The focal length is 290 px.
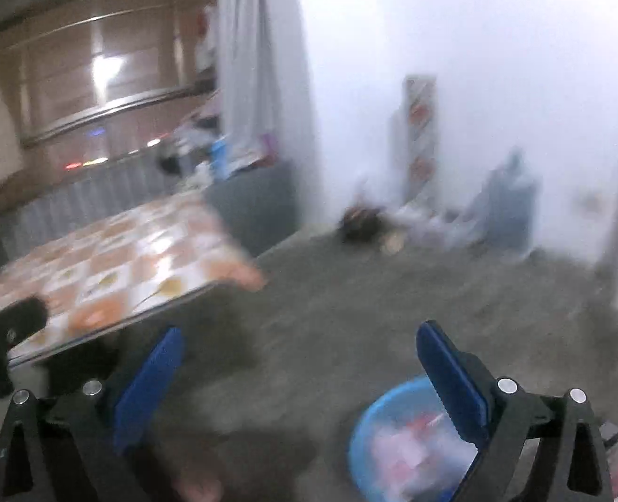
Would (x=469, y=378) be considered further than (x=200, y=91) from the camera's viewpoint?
No

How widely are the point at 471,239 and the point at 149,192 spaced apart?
2.341 meters

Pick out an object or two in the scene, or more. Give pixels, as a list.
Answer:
- round blue plastic basket [392,454]

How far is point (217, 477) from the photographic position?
0.409 metres

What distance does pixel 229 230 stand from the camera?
1188 mm

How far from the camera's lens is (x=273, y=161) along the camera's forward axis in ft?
4.425

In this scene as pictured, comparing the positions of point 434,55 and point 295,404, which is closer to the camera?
point 295,404

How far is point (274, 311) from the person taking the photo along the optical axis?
90.1cm

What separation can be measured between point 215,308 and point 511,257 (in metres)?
1.175

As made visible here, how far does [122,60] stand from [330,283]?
8.125 feet

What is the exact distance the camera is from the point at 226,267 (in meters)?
0.297

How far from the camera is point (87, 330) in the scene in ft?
0.711

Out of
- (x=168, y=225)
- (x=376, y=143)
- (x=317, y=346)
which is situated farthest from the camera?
(x=376, y=143)

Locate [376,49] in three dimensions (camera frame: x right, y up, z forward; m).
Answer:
(0.377, 1.106, 1.277)

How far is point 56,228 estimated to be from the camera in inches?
67.00

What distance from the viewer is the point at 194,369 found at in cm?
69.6

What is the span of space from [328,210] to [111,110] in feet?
6.628

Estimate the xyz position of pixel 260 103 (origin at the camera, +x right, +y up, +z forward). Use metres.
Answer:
(-0.265, 0.816, 1.432)
